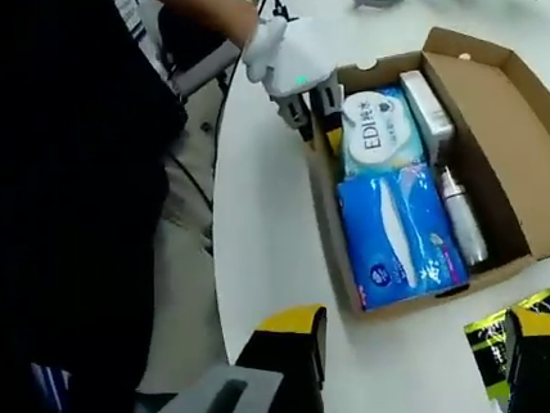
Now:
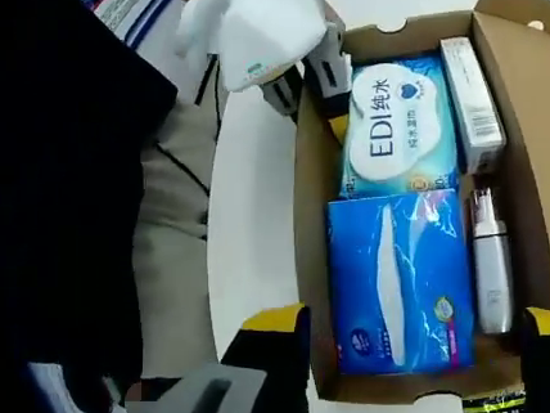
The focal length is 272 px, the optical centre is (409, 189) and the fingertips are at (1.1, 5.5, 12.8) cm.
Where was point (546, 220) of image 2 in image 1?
[498, 177]
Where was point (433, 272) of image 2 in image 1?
[423, 216]
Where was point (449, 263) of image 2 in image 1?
[432, 209]
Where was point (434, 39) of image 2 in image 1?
[396, 73]
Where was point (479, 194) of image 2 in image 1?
[441, 171]
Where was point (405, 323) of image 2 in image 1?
[411, 252]
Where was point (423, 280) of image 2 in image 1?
[417, 221]
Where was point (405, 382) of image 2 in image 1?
[422, 296]
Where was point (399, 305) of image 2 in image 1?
[403, 240]
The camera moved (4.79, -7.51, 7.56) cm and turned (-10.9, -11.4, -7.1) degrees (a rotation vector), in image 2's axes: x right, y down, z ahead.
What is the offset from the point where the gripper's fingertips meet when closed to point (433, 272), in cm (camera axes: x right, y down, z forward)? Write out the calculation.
Same point in image 1: (423, 216)
Lens distortion: small
Without the rotation = (423, 216) rotated by (10.9, 11.4, 7.1) degrees = (478, 169)
Disparity in y = 169 − 272 = -103 px
Pixels from centre = 169 − 189 = -20 px
Depth = (focal length × move down − pixels from centre × move ahead) ÷ disparity = (272 × (-7.51) − (-20) × 7.56) ÷ (-103) = (-2042.72 − (-151.2)) ÷ (-103) = -1891.52 ÷ (-103) = 18.4 cm
Right of the camera ≈ 1.7 cm
Down from the camera ≈ 5.8 cm
From the fingertips = (right, down, depth) − fingertips = (1.7, 5.8, 18.4) − (1.1, 5.5, 12.8) = (0.6, 0.3, 5.6) cm
Is that point where the fingertips would close? no
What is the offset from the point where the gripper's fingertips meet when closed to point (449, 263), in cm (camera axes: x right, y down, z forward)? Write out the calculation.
Same point in image 1: (432, 209)
Lens distortion: small
Without the rotation = (432, 209) rotated by (10.9, 11.4, 7.1) degrees = (489, 163)
Disparity in y = 163 − 263 = -100 px
Pixels from centre = 163 − 189 = -26 px
Depth = (focal length × move down − pixels from centre × move ahead) ÷ disparity = (272 × (-7.51) − (-26) × 7.56) ÷ (-100) = (-2042.72 − (-196.56)) ÷ (-100) = -1846.16 ÷ (-100) = 18.5 cm
Right of the camera ≈ 2.8 cm
Down from the camera ≈ 5.2 cm
From the fingertips = (right, down, depth) − fingertips = (2.8, 5.2, 18.5) − (1.1, 5.5, 12.8) = (1.7, -0.3, 5.7) cm
Is that point where the fingertips would close? no
